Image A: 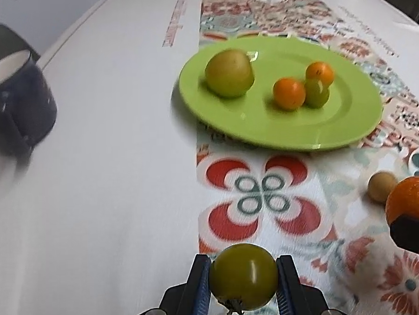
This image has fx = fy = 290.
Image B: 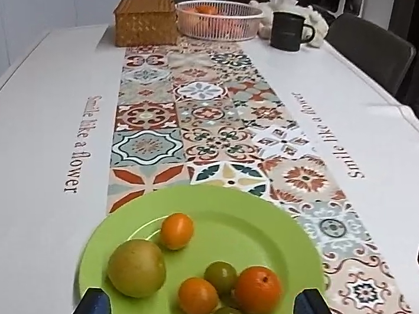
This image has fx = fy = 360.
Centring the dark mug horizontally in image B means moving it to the left.
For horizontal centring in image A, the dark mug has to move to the right.
